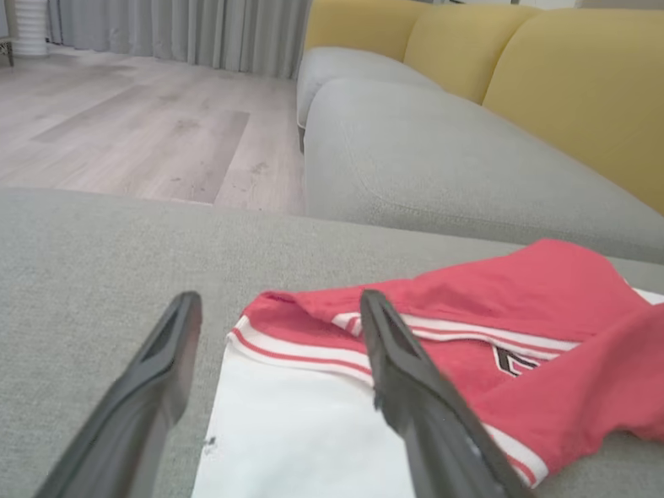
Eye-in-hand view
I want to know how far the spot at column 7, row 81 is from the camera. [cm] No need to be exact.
approximately 194 centimeters

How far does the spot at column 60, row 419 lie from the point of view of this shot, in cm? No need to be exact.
approximately 16 centimeters

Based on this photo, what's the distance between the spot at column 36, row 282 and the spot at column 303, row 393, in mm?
approximately 182 millimeters

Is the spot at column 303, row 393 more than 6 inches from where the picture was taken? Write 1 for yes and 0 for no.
1

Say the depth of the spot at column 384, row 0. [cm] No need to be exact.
approximately 253 centimeters

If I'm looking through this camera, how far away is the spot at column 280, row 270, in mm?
approximately 293 millimeters

